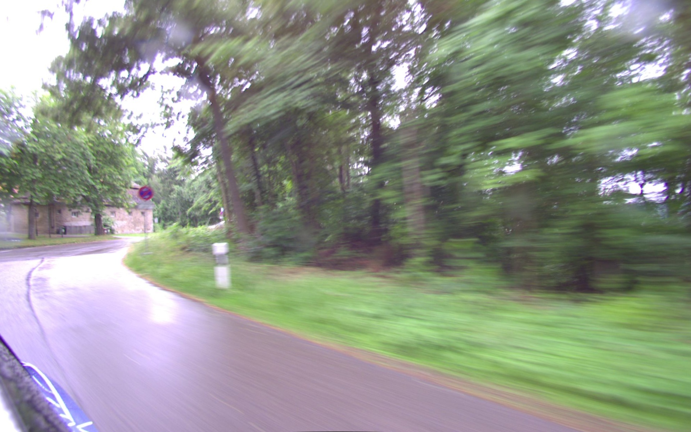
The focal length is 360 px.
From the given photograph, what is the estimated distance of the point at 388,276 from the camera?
1015cm

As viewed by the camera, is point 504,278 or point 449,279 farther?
point 449,279

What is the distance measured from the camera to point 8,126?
2972 centimetres

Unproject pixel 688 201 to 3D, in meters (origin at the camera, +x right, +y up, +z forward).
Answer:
(13.43, 0.49, 13.84)

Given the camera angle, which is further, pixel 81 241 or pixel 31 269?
pixel 81 241

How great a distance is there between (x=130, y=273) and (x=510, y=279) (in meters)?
12.3

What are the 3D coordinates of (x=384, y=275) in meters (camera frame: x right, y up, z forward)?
(1.27, -1.69, 10.25)

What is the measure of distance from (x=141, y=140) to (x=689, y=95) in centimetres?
2280

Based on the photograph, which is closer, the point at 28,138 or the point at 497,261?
the point at 497,261

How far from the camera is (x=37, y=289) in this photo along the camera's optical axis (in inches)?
365

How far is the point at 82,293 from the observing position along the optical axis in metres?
8.49

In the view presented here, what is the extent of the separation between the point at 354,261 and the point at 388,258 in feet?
4.45

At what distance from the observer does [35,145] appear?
107ft

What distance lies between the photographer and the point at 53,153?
121 ft

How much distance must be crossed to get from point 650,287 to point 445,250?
4.21 meters

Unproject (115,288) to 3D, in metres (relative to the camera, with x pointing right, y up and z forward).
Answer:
(-5.86, -1.86, 9.38)

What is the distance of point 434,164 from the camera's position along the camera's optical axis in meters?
11.1

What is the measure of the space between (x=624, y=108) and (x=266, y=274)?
7.99 meters

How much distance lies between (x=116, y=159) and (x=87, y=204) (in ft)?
20.9

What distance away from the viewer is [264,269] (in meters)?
11.4

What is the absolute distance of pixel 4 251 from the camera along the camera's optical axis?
90.6ft

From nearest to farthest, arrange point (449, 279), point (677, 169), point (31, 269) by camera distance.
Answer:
point (449, 279), point (677, 169), point (31, 269)

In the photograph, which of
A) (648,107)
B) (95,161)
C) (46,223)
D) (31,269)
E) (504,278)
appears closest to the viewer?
(648,107)
